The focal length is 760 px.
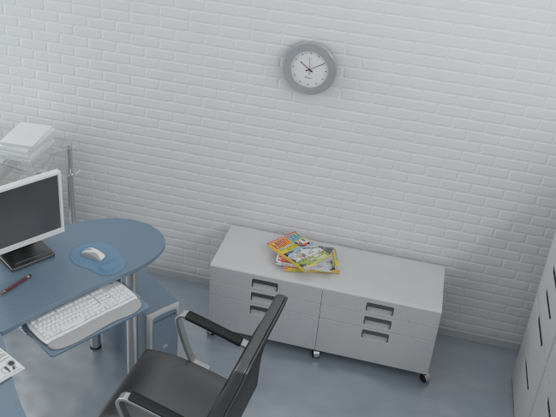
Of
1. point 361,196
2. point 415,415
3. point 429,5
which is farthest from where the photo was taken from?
point 361,196

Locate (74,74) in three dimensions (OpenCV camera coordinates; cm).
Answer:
(-114, -75, 423)

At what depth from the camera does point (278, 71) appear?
3947 mm

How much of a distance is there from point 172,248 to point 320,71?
153 cm

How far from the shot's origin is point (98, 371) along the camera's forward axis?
4.02m

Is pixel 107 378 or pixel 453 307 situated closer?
pixel 107 378

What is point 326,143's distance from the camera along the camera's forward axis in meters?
4.09

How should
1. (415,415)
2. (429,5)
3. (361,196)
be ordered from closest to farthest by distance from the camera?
(429,5), (415,415), (361,196)

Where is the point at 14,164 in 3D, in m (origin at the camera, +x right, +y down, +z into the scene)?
(-1.43, -0.24, 4.10)

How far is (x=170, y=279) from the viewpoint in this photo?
4.74 m

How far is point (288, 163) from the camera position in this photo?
4.20 m

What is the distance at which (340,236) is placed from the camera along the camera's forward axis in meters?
4.36

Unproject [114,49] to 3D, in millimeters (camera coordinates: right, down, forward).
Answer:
(-894, -871, 4099)

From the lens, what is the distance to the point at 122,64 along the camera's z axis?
4.13 m

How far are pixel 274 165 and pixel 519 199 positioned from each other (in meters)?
1.32

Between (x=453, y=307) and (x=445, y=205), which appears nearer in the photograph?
(x=445, y=205)

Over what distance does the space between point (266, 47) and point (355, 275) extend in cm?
130

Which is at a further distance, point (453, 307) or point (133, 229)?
point (453, 307)

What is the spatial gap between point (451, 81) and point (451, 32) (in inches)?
10.0

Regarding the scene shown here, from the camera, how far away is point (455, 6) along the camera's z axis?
11.7 feet

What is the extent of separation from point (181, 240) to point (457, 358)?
1752 mm

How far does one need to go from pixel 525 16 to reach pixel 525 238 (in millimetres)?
1213

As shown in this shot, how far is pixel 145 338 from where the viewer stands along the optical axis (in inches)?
152
